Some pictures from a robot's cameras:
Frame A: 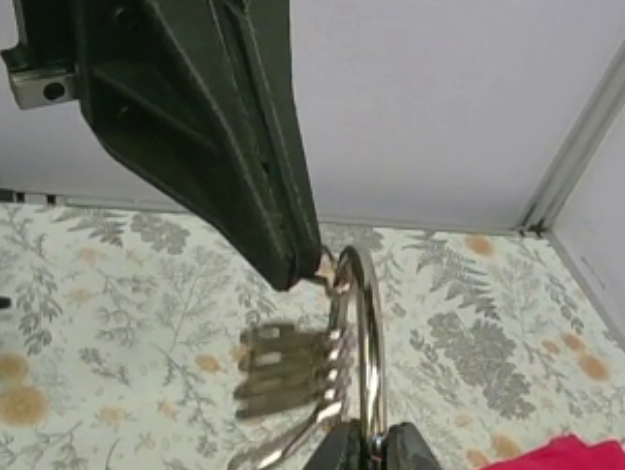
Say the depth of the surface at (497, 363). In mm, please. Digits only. 847
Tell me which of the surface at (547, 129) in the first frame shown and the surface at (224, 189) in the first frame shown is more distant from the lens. surface at (547, 129) in the first frame shown
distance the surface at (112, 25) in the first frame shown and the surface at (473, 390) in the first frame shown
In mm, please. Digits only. 657
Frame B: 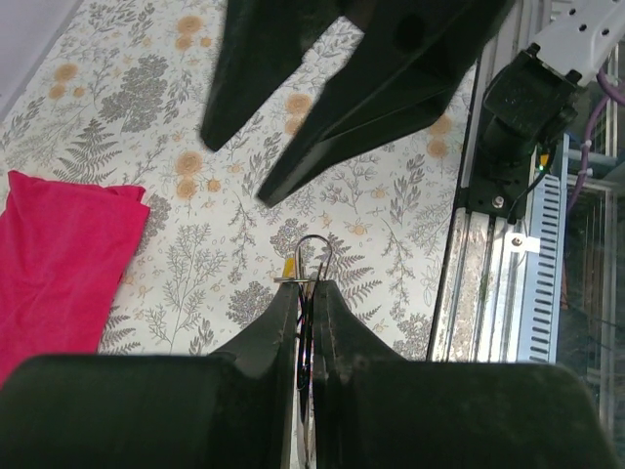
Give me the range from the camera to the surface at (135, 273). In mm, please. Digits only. 487
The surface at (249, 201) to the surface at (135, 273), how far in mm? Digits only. 174
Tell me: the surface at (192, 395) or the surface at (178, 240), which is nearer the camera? surface at (192, 395)
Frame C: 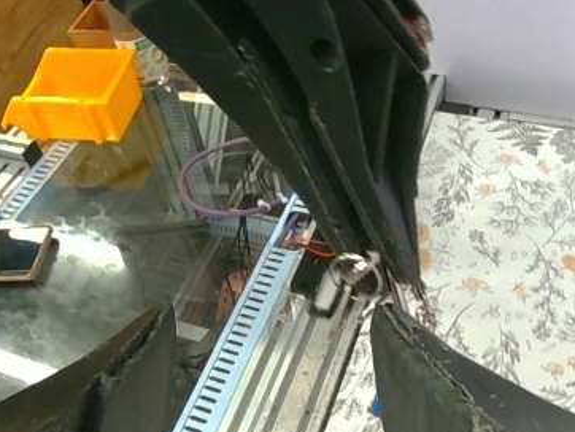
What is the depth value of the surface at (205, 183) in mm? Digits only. 795
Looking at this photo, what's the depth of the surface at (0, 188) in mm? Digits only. 835
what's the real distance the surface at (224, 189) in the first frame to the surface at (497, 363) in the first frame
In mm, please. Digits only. 684
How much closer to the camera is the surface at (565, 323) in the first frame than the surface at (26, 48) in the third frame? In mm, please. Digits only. 1271
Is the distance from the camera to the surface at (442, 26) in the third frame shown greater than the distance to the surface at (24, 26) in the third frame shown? no
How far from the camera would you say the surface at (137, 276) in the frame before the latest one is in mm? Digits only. 486
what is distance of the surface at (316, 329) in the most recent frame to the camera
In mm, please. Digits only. 632
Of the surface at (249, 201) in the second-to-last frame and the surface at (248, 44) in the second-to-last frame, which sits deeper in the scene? surface at (249, 201) in the second-to-last frame
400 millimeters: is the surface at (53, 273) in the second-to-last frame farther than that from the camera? yes
